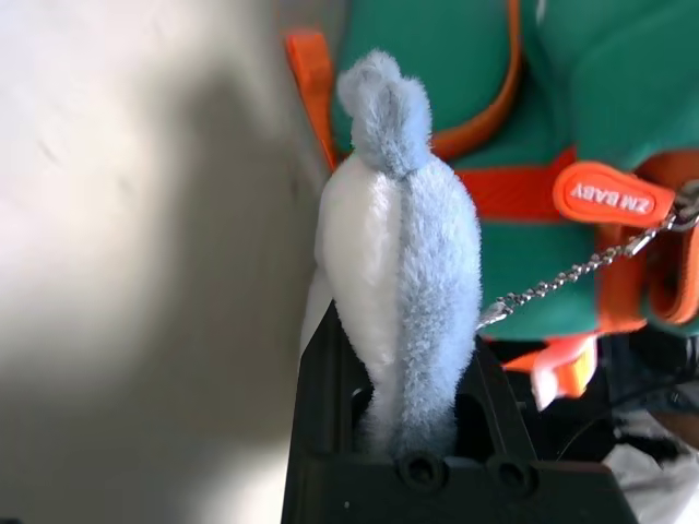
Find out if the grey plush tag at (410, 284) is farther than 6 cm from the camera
Yes
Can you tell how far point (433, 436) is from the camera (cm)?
Approx. 8 cm
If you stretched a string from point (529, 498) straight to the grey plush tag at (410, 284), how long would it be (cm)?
Approx. 4 cm
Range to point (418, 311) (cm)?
Approx. 8 cm
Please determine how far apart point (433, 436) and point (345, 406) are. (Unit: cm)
Approx. 2 cm
